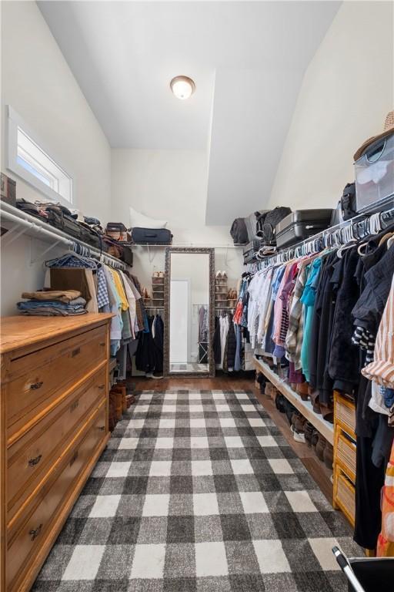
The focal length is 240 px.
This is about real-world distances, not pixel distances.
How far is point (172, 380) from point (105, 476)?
1813mm

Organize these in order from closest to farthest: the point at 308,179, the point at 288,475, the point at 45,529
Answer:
the point at 45,529, the point at 288,475, the point at 308,179

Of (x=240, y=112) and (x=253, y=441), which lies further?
(x=240, y=112)

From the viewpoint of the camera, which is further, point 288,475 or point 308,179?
point 308,179

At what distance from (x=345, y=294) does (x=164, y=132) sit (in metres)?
3.25

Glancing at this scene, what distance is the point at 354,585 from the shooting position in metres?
0.43

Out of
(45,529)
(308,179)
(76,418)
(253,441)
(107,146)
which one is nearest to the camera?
(45,529)

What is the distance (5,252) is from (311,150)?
2.63 meters

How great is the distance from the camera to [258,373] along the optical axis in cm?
296

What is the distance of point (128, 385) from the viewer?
308cm

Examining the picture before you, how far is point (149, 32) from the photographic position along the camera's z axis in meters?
2.01

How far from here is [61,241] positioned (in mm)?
1724

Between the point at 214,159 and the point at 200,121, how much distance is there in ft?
1.71

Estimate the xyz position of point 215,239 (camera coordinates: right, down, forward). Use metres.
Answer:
(0.29, -0.88, 3.78)

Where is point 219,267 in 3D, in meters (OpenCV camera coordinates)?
(0.35, -0.45, 3.76)

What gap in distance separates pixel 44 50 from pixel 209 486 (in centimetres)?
334

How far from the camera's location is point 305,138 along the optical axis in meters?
2.37

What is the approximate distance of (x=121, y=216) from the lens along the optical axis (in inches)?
143

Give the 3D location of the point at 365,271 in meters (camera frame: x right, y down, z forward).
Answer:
(0.68, -0.10, 0.98)

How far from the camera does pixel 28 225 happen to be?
4.25 feet

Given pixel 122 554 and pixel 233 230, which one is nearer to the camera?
pixel 122 554

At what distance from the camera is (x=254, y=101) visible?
2.54 metres

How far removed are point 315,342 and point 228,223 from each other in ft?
9.40
